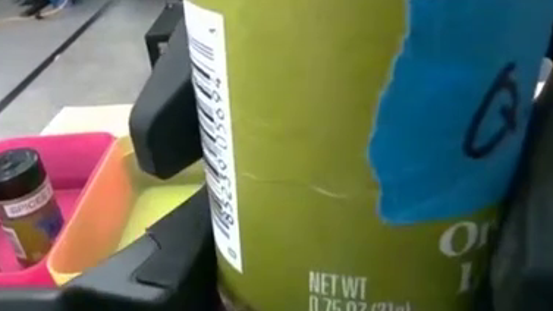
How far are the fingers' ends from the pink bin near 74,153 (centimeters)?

43.6 cm.

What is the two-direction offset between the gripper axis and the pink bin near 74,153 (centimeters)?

Left 23.0 cm and down 14.7 cm.

